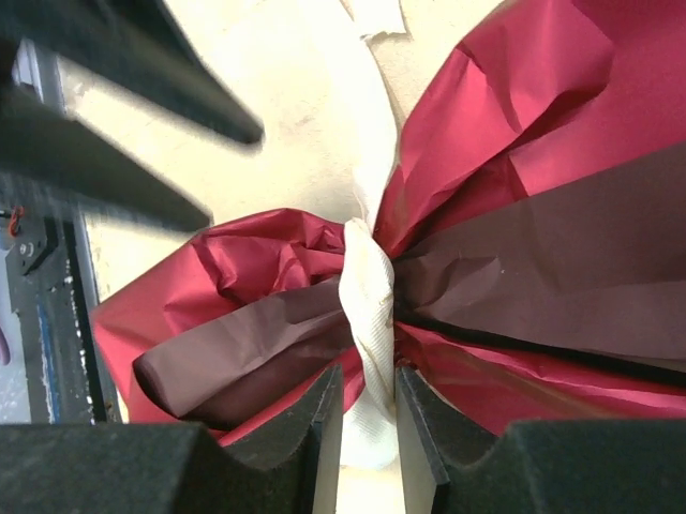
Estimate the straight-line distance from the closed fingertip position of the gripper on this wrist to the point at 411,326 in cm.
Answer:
2.1

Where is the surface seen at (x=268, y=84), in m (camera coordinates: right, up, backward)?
(-0.043, 0.101, -0.276)

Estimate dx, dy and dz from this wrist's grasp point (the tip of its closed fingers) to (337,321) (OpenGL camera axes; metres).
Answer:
(-0.010, 0.014, -0.026)

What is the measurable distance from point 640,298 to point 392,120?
0.146m

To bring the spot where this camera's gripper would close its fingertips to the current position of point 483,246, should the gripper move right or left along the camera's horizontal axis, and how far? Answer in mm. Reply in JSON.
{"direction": "right", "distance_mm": 31}

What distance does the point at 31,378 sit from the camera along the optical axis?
0.461 m

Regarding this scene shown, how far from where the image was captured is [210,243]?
197mm

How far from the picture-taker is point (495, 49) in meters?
0.118

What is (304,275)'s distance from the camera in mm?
186

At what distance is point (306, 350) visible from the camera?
176 mm

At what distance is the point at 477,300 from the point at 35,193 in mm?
115

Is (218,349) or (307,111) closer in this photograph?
(218,349)

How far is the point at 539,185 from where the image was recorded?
0.380 feet

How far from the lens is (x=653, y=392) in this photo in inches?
3.68

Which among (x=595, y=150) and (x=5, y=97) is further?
(x=5, y=97)

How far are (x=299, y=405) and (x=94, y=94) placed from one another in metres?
0.426

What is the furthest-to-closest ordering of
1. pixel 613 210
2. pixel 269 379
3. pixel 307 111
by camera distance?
pixel 307 111 → pixel 269 379 → pixel 613 210

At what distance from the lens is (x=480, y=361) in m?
0.123

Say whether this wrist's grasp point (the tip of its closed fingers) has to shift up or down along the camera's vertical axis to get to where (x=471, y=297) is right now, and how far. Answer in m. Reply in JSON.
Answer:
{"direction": "up", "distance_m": 0.026}

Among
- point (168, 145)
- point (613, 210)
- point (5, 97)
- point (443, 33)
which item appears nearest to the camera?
point (613, 210)

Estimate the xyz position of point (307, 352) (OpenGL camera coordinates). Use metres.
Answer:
(-0.013, -0.036, -0.177)

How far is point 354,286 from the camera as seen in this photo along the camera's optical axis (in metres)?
0.151

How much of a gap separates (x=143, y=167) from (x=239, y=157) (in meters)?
0.140

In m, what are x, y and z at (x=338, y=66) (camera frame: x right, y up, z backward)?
(-0.002, 0.098, -0.241)

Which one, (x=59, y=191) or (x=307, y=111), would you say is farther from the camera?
(x=307, y=111)

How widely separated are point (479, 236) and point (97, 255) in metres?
0.371

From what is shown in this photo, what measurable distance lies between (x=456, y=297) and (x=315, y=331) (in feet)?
0.194
